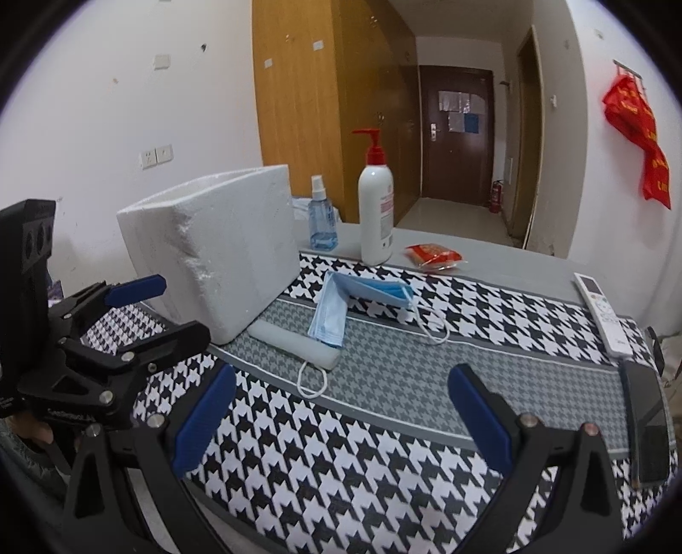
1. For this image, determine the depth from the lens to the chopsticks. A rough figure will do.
not in this picture
